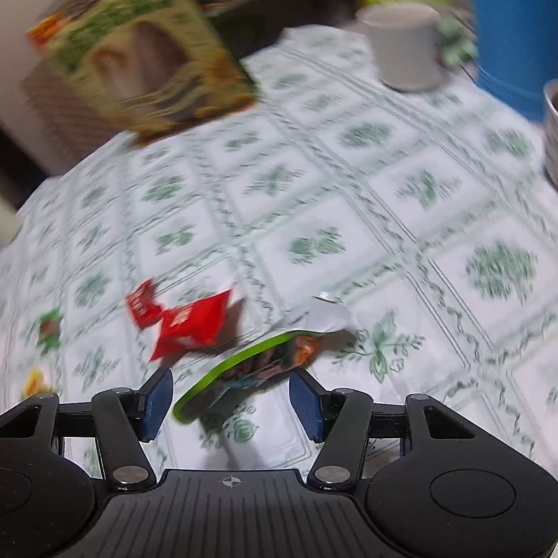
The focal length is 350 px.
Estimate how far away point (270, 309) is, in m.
0.227
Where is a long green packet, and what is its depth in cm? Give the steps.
Position in the image: (291, 341)
Opposite edges: (175, 416), (344, 307)
Size in pixels = sqrt((344 - 175)^2 + (416 - 307)^2) = 201 px
Physical size ≈ 11.2 cm
Distance from the camera = focal length * physical size / size in pixels = 350 * 11.2 / 201 = 19.5 cm
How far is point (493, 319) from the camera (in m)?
0.155
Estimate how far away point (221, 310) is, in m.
0.212
